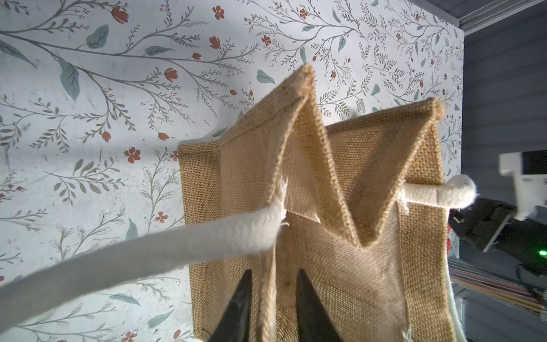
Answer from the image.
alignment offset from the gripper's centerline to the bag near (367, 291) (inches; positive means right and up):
[3, -3]
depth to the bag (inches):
7
